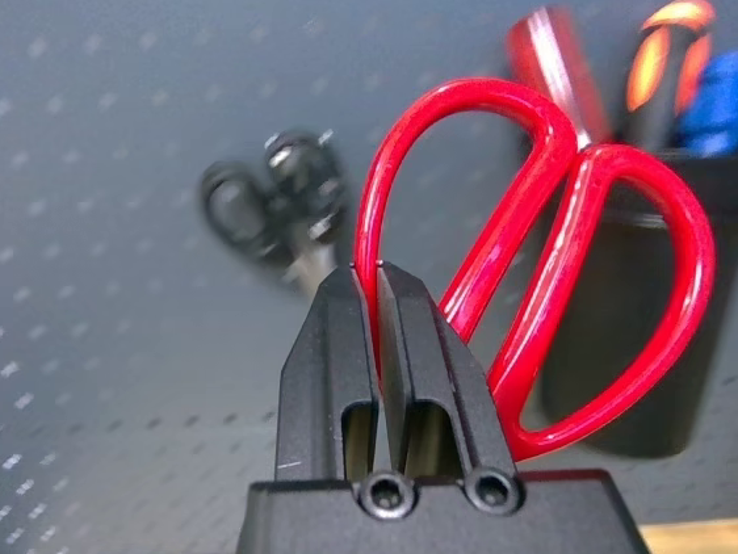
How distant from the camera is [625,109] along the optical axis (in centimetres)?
22.0

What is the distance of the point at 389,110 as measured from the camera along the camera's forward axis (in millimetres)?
213

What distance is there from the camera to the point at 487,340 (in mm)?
278

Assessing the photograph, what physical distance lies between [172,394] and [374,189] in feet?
0.643

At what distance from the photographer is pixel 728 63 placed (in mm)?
196

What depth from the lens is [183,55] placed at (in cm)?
19.7

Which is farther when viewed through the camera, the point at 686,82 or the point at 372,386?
the point at 686,82

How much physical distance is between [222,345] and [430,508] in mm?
210

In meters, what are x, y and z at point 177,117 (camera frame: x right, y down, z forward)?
(-0.079, -0.066, 0.208)

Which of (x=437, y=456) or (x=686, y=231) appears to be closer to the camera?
(x=437, y=456)

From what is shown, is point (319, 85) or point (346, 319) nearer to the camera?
point (346, 319)

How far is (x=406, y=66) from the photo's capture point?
0.206 m

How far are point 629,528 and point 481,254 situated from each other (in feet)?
0.211

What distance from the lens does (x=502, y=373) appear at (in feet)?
0.354

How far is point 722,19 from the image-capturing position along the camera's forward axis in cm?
20.5

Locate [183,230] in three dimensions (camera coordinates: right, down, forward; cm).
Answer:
(-8.5, -2.1, 23.0)

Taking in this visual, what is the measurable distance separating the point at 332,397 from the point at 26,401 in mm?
257
